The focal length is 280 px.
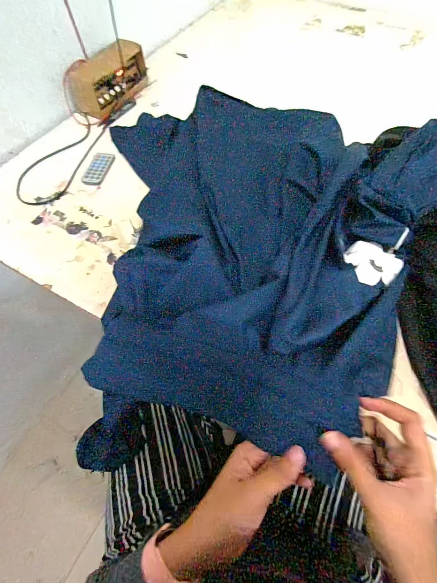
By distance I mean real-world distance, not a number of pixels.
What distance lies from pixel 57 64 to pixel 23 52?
0.07 m

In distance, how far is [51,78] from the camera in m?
0.58

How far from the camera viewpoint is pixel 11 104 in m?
0.53

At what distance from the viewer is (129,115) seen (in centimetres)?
62.3

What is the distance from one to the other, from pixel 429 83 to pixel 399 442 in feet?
2.98

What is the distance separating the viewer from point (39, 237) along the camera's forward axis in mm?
479

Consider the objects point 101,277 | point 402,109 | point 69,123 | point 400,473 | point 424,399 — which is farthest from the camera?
point 402,109

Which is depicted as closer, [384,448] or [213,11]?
[384,448]

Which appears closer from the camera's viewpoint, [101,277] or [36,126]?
[101,277]

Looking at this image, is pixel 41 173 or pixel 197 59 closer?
pixel 41 173

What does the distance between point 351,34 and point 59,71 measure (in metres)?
0.80

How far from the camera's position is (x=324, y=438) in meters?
0.25

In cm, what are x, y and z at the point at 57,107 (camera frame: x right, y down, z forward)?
(-35.5, -40.4, 61.6)

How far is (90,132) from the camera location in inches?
23.62

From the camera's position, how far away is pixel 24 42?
0.52 meters

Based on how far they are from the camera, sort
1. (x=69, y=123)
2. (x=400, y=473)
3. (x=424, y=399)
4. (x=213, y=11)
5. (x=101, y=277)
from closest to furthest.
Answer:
(x=400, y=473), (x=424, y=399), (x=101, y=277), (x=69, y=123), (x=213, y=11)

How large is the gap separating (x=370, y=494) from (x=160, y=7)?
1195mm

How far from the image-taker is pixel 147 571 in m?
0.24

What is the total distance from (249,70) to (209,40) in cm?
16.9

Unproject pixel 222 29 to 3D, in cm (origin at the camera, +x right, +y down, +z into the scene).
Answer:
(1.3, -78.3, 83.6)

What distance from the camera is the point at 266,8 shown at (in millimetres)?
877

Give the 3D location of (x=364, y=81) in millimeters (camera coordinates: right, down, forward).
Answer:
(389, -561, 748)

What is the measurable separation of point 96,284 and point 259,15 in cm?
100.2
